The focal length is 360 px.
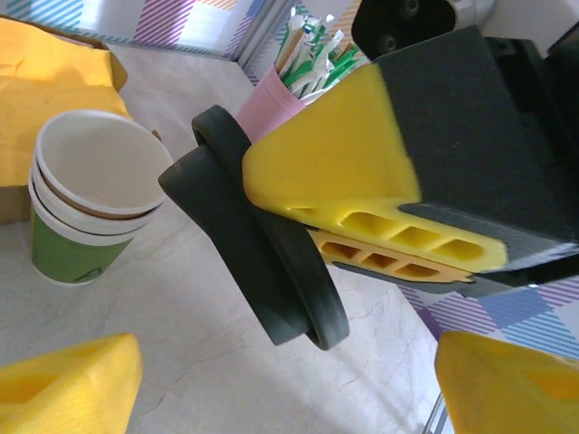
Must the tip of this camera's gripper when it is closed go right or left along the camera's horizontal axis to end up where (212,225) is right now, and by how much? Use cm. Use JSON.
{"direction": "left", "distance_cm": 2.0}

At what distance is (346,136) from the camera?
77 mm

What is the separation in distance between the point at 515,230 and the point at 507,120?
0.98 inches

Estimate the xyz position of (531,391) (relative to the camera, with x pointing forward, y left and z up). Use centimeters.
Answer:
(6.2, -4.3, -3.0)

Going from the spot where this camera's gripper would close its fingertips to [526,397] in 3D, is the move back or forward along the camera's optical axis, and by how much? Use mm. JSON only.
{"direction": "back", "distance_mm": 32}

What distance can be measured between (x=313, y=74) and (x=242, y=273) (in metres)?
0.367

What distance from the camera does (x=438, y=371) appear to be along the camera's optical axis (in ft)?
0.304

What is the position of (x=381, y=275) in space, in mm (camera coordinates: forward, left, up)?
(111, -30, -18)

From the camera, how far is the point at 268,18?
70.6 centimetres

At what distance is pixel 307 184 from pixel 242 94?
0.649m

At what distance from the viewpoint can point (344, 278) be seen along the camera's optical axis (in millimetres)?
556

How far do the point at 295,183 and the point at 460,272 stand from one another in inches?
2.06

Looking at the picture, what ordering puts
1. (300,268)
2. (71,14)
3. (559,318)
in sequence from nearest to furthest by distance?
(300,268), (71,14), (559,318)

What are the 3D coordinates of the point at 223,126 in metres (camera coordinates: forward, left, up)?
(0.096, 0.016, 0.025)

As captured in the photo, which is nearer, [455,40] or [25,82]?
[455,40]

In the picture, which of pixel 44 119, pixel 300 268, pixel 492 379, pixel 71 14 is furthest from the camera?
pixel 71 14

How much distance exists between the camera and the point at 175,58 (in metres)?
0.614

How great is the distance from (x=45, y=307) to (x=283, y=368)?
0.801 ft

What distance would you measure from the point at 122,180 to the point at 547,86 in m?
0.230

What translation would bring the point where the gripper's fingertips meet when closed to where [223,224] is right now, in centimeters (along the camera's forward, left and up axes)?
(0.1, 1.7, 3.3)

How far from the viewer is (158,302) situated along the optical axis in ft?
1.164

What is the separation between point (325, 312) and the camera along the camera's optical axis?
3.69 inches

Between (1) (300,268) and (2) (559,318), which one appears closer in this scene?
(1) (300,268)

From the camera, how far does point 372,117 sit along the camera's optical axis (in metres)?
0.075

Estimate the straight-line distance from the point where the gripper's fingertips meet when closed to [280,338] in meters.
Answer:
0.011

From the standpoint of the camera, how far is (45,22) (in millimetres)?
480
